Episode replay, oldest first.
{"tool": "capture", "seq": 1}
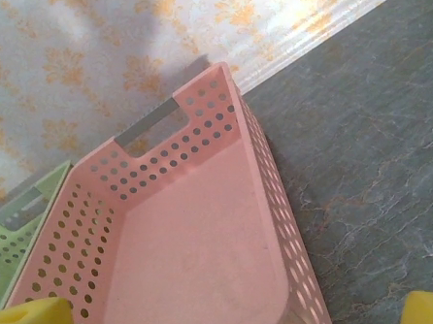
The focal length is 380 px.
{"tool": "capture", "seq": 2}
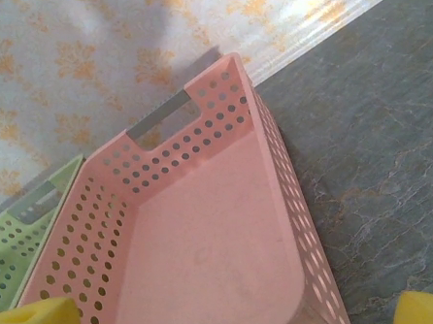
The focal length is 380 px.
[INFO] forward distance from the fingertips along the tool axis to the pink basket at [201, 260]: 177 mm.
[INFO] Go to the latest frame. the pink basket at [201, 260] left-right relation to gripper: Left.
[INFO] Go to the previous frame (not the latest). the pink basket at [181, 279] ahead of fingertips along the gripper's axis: 169 mm.
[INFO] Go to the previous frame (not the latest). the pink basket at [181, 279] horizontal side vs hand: Left.
